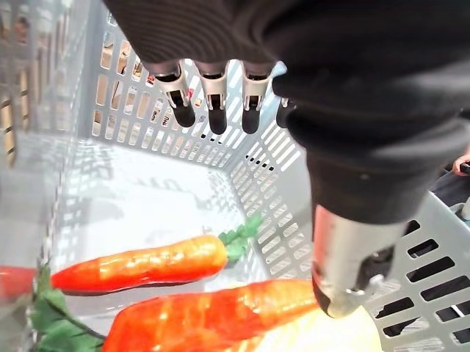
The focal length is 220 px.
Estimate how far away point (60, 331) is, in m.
0.148
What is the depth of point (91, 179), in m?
0.254
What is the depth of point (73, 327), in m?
0.154
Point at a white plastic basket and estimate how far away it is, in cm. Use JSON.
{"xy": [105, 177], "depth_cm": 26.4}
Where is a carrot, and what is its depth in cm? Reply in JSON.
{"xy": [178, 262], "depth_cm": 20.6}
